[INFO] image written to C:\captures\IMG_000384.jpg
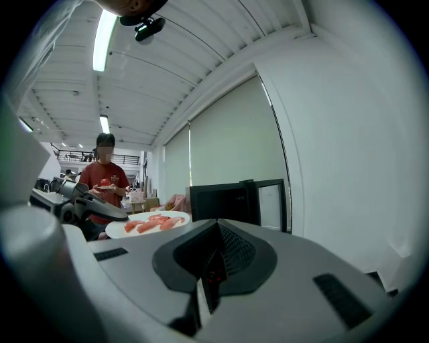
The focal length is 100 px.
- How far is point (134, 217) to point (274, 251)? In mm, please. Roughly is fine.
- About 259 mm.
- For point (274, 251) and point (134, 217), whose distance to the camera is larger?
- Point (134, 217).
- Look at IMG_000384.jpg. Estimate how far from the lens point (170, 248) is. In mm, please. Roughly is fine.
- About 51 mm.
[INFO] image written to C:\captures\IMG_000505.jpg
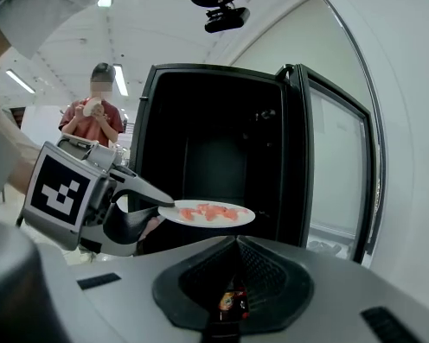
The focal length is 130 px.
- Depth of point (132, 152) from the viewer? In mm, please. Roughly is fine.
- About 285 mm.
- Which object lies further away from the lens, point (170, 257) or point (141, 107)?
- Point (141, 107).
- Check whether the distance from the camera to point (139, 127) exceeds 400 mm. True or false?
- False.
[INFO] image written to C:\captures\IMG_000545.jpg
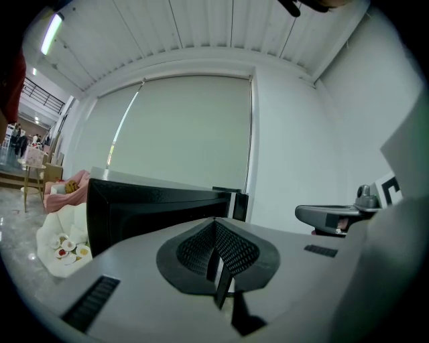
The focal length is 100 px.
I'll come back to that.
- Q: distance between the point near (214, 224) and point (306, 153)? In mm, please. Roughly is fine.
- About 1027 mm.
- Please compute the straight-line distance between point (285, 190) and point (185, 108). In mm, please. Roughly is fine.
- About 1317 mm.
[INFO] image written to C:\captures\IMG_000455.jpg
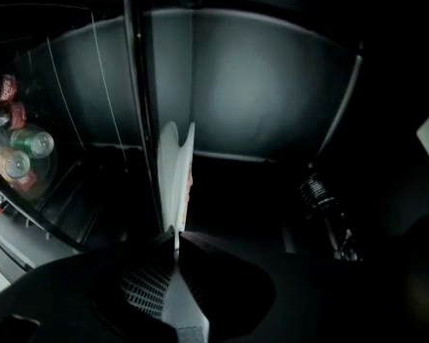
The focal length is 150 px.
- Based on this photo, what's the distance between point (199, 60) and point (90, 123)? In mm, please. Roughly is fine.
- About 282 mm.
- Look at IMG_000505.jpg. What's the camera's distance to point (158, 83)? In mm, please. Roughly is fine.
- About 286 mm.
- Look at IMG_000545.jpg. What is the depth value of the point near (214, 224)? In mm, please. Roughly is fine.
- About 101 mm.
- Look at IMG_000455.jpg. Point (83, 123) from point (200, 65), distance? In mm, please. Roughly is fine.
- About 303 mm.
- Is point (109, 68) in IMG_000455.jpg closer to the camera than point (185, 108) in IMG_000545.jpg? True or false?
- True.
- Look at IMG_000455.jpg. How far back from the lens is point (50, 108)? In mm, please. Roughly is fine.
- About 206 mm.
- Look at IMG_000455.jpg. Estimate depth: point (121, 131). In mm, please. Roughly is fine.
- About 278 mm.
